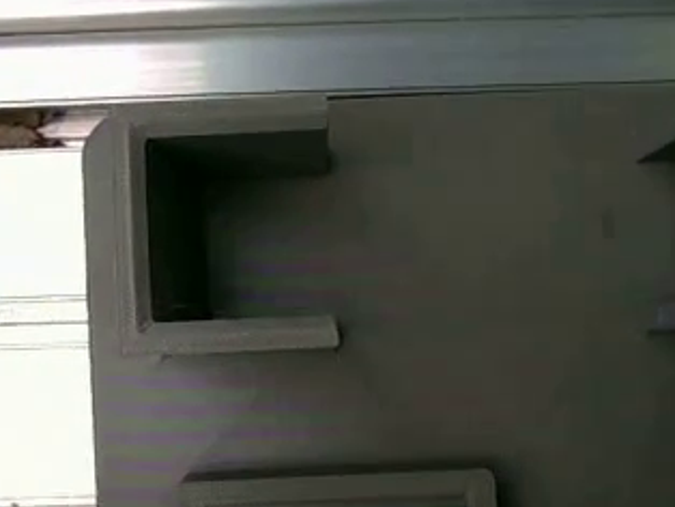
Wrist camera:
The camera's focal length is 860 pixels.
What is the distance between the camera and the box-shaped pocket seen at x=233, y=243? From the viewpoint of this photo, the box-shaped pocket seen at x=233, y=243 is 166mm away.
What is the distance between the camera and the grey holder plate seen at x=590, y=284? From the viewpoint of this photo, the grey holder plate seen at x=590, y=284 is 167mm away.
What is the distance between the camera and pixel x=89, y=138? From the viewpoint of this photo, pixel x=89, y=138 is 169mm away.
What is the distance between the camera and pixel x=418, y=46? From the viewpoint of this photo, pixel x=418, y=46 is 177mm away.
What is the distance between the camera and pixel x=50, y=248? From the viewpoint of this photo, pixel x=50, y=248 is 171mm away.
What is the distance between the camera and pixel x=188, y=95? From the viewpoint of this photo, pixel x=188, y=95 is 175mm away.
